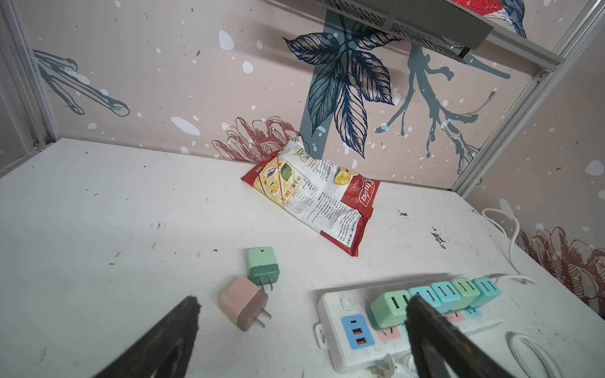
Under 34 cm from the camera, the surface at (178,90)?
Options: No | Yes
No
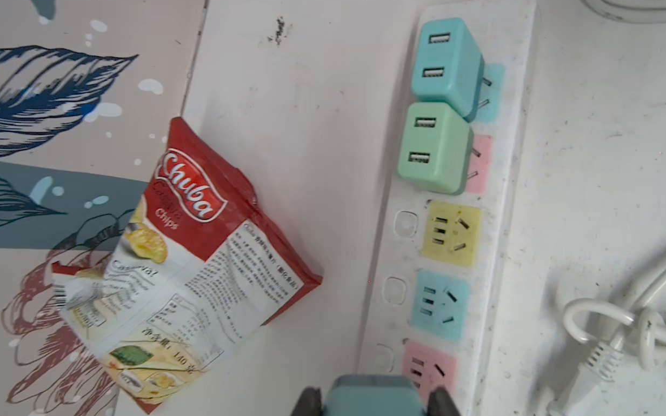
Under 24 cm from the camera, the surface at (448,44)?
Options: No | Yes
Yes
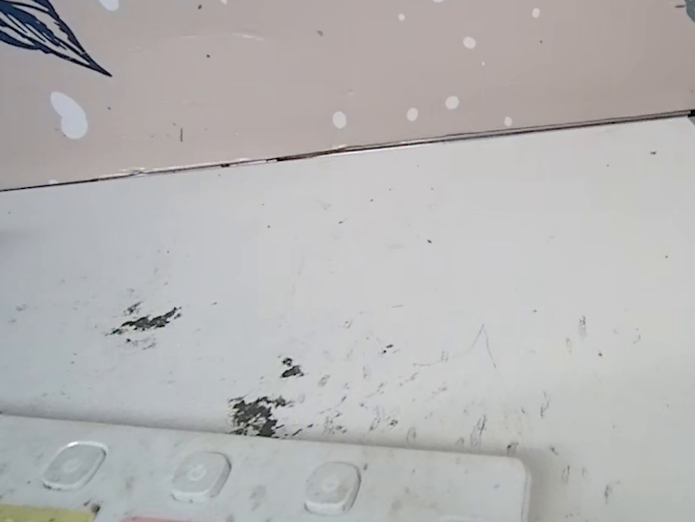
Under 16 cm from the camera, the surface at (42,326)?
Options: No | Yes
No
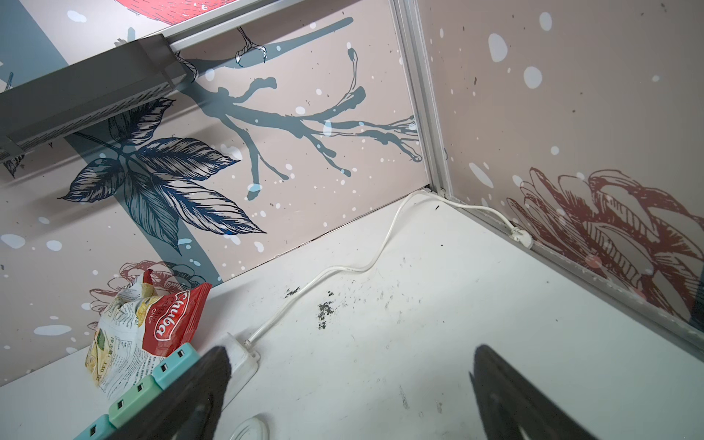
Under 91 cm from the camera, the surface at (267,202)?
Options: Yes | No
Yes
